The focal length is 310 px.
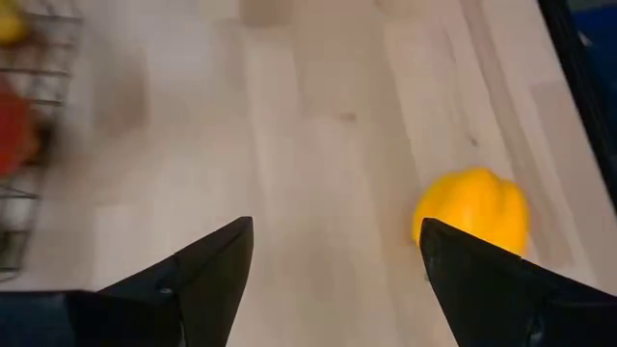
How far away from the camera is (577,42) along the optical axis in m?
0.33

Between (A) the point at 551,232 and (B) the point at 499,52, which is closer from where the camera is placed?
(A) the point at 551,232

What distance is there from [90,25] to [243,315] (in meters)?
0.30

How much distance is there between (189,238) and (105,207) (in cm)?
7.6

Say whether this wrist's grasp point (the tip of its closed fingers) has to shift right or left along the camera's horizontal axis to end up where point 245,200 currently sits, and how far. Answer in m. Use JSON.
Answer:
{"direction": "left", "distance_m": 0.067}

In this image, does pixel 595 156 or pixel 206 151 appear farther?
pixel 595 156

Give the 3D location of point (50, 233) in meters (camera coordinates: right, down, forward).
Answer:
(-0.213, 0.047, 0.252)

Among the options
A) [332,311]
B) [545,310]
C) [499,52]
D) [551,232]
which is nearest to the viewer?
[545,310]

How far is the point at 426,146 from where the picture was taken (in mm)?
293

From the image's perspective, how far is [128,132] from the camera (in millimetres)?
276

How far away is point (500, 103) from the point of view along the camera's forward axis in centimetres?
31.0

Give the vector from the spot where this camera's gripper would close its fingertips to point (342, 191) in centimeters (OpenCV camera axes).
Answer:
(1.8, -0.6, 16.9)

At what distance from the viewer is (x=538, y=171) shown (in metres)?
0.30

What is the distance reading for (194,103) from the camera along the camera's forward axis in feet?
0.94

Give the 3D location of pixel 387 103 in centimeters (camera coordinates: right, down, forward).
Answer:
(7.3, -7.1, 30.1)

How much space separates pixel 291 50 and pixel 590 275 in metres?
0.34

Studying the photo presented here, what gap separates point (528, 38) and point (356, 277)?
0.31 meters

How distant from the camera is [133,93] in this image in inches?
11.20

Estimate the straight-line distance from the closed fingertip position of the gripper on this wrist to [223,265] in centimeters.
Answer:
4.5

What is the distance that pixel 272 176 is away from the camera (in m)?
0.28

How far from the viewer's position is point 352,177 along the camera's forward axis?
0.924ft

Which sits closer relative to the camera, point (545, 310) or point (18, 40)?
point (545, 310)

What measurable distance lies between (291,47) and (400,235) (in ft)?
0.68

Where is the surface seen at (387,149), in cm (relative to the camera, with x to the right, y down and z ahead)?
(7.0, -2.5, 29.0)

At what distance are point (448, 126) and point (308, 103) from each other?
5.40 inches

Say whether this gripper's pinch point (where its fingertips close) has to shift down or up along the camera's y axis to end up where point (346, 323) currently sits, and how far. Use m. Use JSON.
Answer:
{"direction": "down", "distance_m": 0.101}

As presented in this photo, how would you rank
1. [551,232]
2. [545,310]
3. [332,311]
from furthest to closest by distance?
1. [551,232]
2. [332,311]
3. [545,310]
